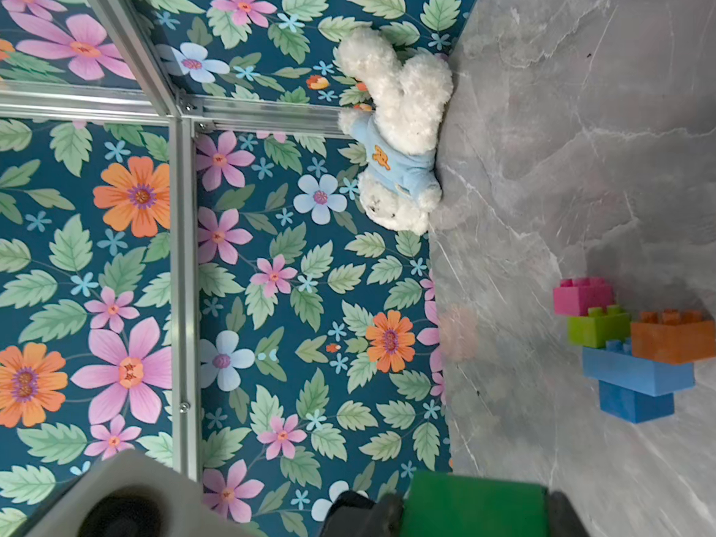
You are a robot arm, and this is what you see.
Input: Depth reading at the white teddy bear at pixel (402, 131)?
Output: roughly 59.9cm
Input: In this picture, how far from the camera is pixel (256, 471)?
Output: roughly 71.1cm
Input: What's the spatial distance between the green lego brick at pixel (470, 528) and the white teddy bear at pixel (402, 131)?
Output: roughly 57.2cm
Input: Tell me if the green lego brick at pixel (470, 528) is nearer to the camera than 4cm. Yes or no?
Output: no
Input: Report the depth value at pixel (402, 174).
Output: roughly 63.6cm
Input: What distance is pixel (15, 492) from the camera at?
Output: roughly 70.5cm
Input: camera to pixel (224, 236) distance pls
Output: roughly 76.2cm
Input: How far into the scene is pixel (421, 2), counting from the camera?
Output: roughly 51.8cm
